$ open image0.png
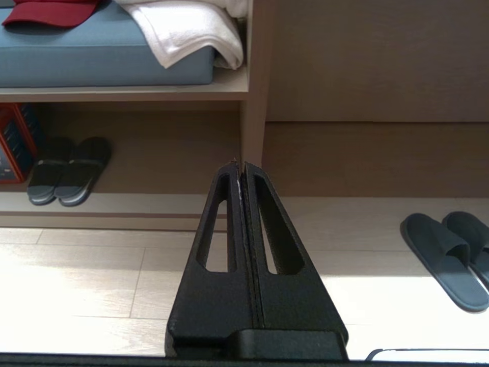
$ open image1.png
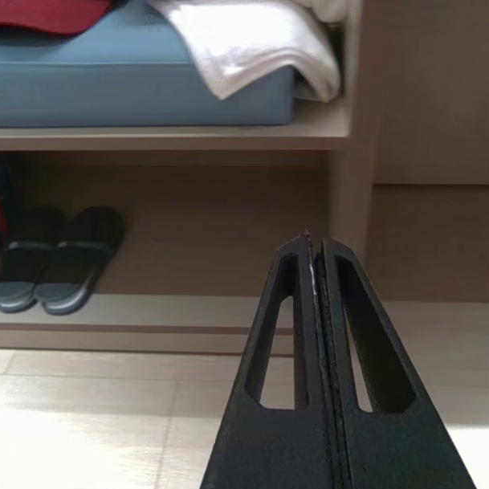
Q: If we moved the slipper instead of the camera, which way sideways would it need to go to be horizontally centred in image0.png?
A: left
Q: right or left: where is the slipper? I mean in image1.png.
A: left
